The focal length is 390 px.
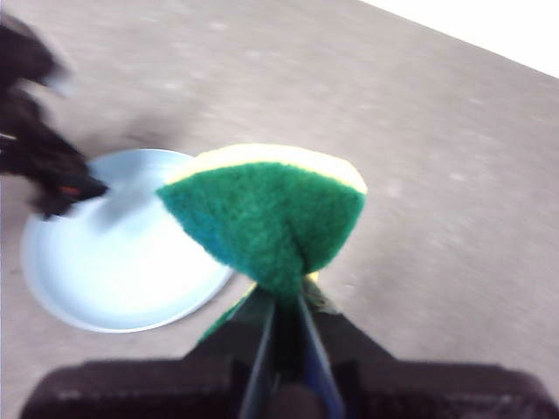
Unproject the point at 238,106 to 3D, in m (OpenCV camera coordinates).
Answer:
(-0.064, -0.136, 0.524)

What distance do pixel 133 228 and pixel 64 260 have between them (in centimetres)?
6.8

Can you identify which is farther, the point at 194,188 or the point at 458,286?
the point at 458,286

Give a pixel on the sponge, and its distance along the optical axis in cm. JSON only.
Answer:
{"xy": [263, 215], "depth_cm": 10.4}

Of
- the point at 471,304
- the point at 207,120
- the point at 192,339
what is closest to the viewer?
the point at 192,339

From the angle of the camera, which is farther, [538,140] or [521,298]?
[538,140]

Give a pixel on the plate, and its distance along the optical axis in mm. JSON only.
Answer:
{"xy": [114, 262], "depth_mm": 387}

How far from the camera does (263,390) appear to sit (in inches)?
3.50

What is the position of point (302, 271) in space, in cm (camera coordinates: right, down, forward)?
(0.5, 1.9, 11.6)

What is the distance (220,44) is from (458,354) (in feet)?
1.667

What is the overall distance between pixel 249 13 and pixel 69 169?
42.3 centimetres

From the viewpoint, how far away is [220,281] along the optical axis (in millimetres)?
371

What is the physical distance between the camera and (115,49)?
55.9 cm

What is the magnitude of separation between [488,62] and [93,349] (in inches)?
26.05

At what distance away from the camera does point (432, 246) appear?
1.440ft

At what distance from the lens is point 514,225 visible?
46.3cm

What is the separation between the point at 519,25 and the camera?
0.590 metres

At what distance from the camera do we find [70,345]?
353 mm

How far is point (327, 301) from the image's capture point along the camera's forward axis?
0.361 feet
